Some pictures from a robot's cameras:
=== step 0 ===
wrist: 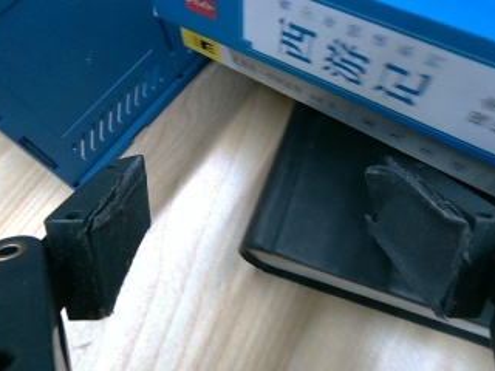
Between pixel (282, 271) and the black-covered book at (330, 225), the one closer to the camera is the black-covered book at (330, 225).
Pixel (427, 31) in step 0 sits 0.066 m from the camera.
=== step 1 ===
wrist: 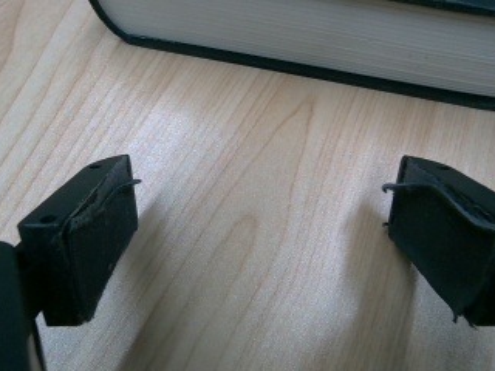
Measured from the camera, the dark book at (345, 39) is 0.110 m away.
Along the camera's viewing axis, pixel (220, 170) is 0.109 m out.
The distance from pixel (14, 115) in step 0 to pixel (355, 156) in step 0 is 0.136 m.
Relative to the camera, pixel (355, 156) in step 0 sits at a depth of 0.121 m.
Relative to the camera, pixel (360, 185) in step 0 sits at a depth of 0.116 m.
